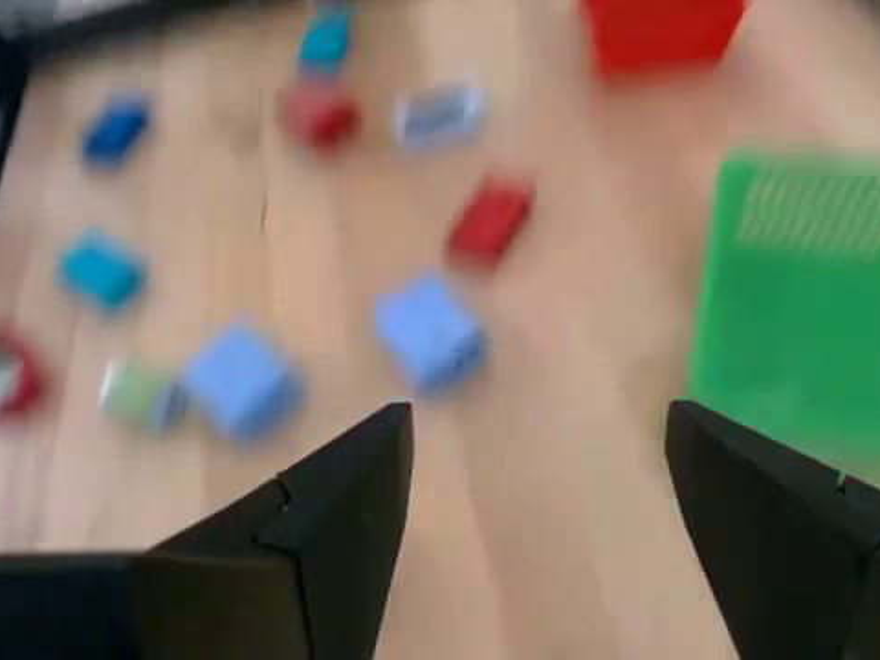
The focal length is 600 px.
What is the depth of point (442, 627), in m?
0.262
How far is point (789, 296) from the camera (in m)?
0.308
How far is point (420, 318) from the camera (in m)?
0.321
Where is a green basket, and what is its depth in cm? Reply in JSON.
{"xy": [836, 360], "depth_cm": 28.7}
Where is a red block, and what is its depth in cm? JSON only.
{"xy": [490, 219], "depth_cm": 35.7}
